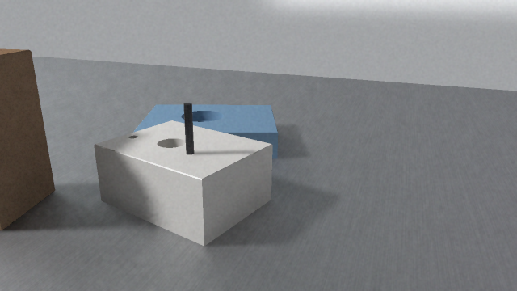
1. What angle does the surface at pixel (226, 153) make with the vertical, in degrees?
Around 90°.
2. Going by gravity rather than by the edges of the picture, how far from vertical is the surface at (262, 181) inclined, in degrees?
Around 0°.
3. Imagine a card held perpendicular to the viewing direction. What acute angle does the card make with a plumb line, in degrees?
Around 20°.
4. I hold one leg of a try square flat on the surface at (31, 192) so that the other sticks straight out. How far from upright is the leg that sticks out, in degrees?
Around 90°.
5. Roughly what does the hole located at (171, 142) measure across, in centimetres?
Around 1.7 centimeters.
